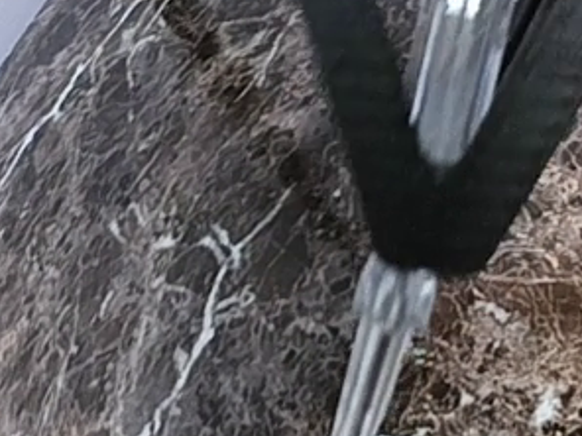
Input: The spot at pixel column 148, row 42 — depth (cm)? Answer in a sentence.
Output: The spot at pixel column 148, row 42 appears at a camera distance of 50.0 cm.
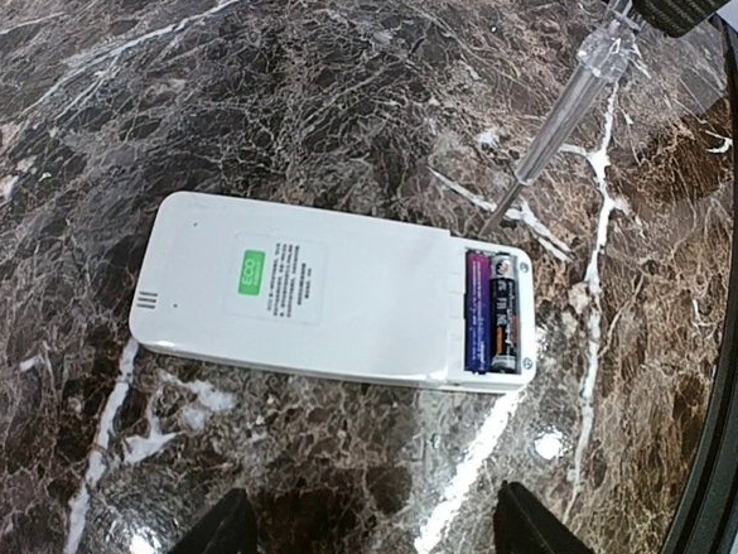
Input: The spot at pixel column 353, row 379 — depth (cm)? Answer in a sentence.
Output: The spot at pixel column 353, row 379 appears at a camera distance of 13.1 cm.
